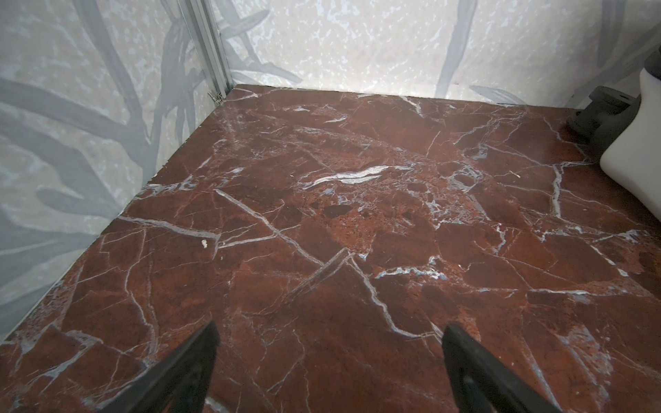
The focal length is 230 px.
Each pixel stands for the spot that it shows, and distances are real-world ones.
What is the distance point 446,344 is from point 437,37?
1.315 feet

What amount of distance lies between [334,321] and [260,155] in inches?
7.77

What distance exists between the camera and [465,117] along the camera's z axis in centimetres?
32.9

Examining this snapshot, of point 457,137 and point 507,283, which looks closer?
point 507,283

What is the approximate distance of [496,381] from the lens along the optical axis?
0.212 ft

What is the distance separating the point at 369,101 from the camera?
0.36 metres

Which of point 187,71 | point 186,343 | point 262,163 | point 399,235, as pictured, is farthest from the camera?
point 187,71

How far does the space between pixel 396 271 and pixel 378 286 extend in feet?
0.06

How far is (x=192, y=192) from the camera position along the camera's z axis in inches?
9.55

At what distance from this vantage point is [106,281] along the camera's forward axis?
7.22 inches

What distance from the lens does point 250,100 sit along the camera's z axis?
0.36 m

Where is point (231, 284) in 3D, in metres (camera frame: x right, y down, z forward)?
(-0.076, 0.057, 0.181)

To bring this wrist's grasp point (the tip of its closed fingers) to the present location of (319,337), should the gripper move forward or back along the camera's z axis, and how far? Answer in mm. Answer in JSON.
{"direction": "forward", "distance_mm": 63}

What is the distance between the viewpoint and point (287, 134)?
30.7 cm

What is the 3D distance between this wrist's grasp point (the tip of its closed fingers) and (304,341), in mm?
72

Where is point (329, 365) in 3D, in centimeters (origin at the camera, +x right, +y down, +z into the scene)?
(0.0, 9.5, 14.7)

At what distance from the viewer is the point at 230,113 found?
33.9 centimetres

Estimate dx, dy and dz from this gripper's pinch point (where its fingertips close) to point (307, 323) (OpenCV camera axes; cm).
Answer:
(-1.5, 2.6, 6.9)

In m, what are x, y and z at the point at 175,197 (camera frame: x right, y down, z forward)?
(-0.159, -0.008, 0.239)

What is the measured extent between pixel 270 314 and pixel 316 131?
0.721 ft

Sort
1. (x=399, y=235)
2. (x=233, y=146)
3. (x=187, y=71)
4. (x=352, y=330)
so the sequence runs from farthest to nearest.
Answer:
(x=187, y=71)
(x=233, y=146)
(x=399, y=235)
(x=352, y=330)

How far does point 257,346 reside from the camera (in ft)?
0.51

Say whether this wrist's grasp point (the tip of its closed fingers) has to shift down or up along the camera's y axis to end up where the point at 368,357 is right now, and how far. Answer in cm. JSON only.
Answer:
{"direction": "down", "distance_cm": 4.1}

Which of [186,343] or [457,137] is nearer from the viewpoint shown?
[186,343]

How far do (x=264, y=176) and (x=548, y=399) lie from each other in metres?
0.27

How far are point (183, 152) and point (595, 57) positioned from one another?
58.0 centimetres

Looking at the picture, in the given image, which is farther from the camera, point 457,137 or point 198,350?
point 457,137
